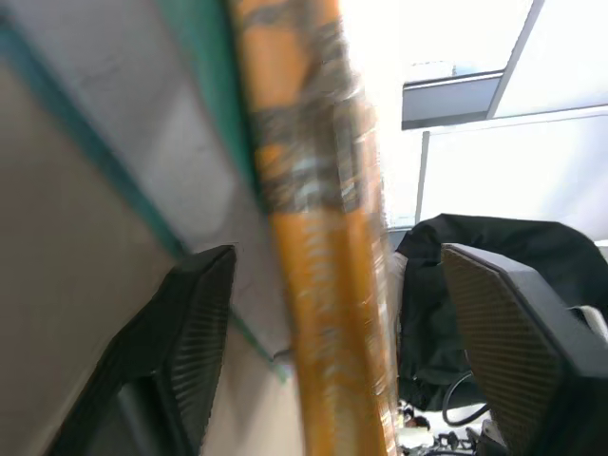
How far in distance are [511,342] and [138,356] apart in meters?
0.07

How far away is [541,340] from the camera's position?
62mm

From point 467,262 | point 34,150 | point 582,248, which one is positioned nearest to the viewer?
point 34,150

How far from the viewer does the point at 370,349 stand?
0.09 m

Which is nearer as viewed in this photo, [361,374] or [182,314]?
[182,314]

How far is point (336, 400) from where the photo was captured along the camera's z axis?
9.7 cm

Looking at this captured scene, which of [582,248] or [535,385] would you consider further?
[582,248]

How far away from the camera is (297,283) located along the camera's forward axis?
0.286 feet

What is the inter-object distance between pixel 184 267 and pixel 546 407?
0.07m

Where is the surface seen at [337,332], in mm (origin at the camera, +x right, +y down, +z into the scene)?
(8, 25, 91)

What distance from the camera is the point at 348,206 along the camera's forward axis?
0.08 metres

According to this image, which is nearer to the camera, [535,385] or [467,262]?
[535,385]

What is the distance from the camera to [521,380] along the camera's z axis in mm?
67

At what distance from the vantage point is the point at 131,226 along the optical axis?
7.9 centimetres

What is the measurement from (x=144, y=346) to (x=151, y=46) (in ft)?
0.19

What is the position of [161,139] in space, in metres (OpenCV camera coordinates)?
(-0.030, -0.019, 0.078)

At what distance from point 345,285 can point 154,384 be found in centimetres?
4.4

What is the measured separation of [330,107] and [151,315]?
5.1 centimetres

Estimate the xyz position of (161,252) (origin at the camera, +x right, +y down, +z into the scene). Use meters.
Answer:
(-0.033, 0.006, 0.087)

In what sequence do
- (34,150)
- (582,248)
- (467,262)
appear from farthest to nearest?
(582,248) > (467,262) > (34,150)

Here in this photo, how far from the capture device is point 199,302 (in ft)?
0.24

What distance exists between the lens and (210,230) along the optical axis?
3.72 inches

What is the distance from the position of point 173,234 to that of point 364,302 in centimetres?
4.8
